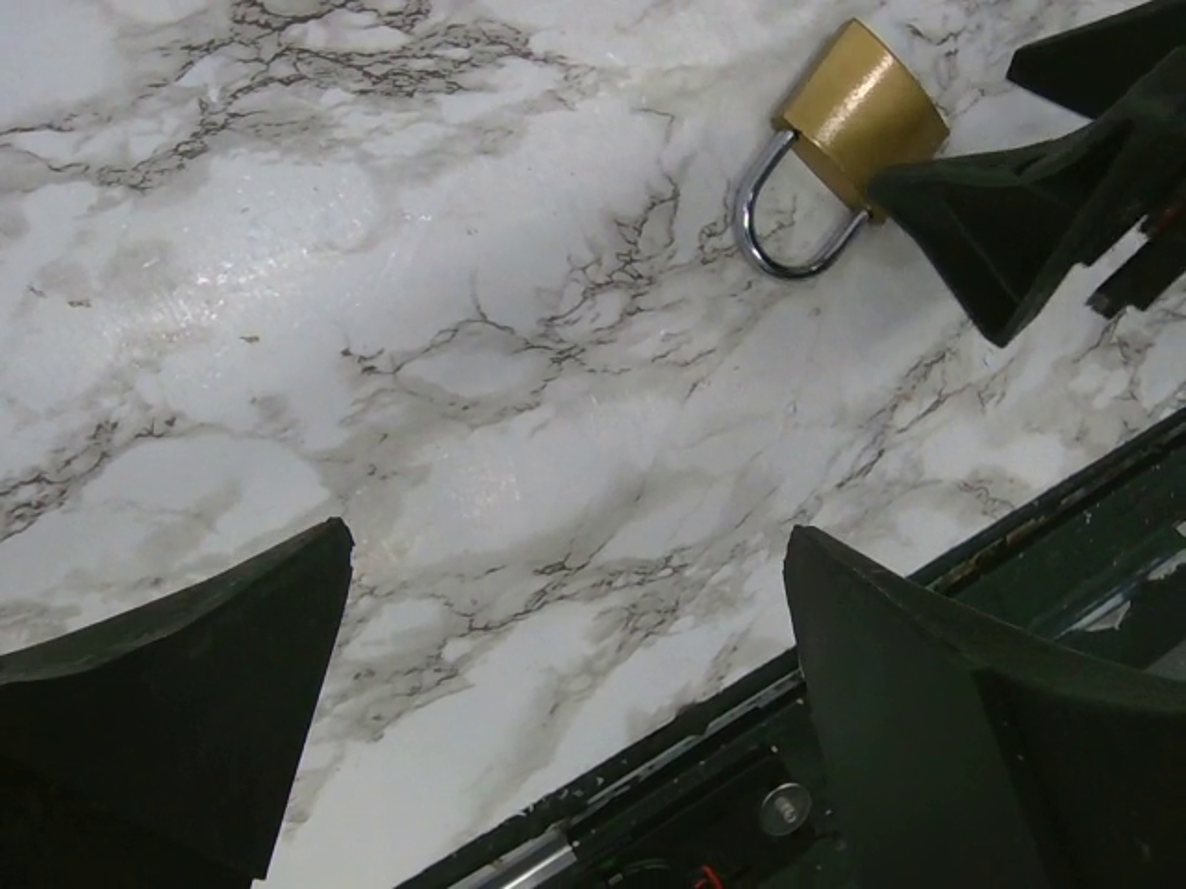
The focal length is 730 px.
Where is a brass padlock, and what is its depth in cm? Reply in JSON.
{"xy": [858, 119], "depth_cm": 29.4}
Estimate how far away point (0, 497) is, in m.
0.249
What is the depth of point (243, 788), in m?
0.104
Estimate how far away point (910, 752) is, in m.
0.092
